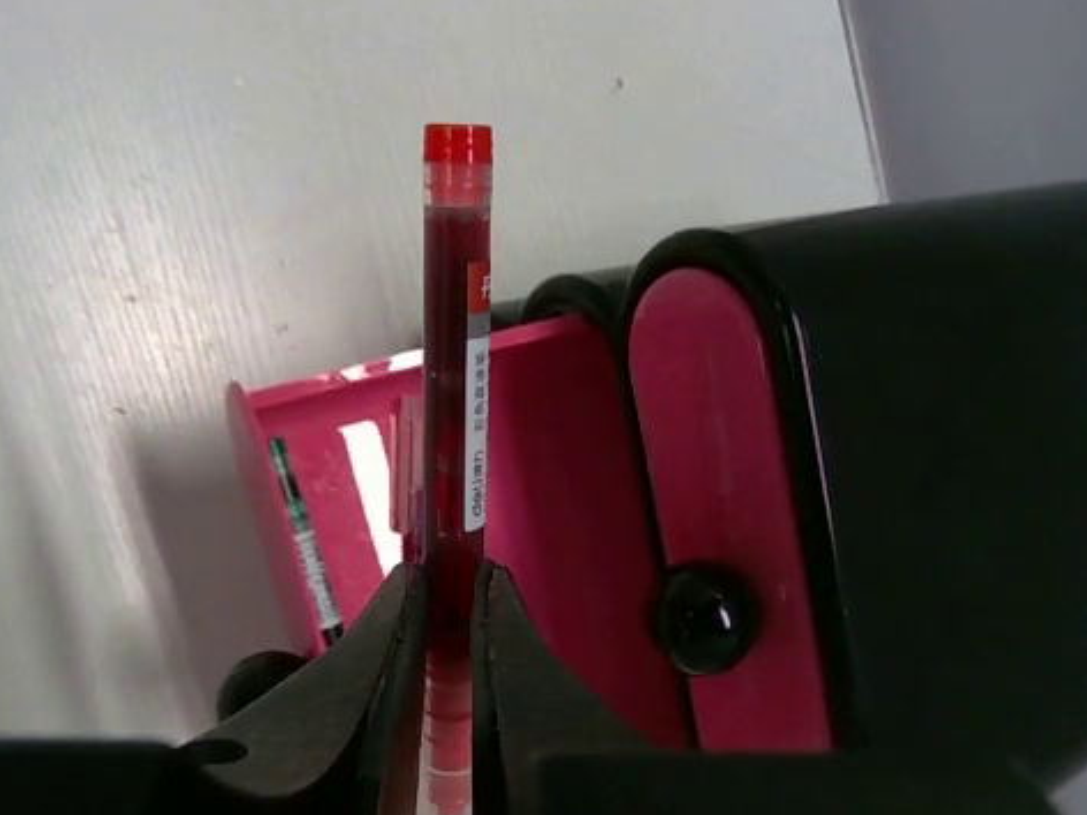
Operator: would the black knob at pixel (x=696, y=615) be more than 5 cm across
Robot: No.
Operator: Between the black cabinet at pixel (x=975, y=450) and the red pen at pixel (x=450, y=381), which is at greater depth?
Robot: black cabinet
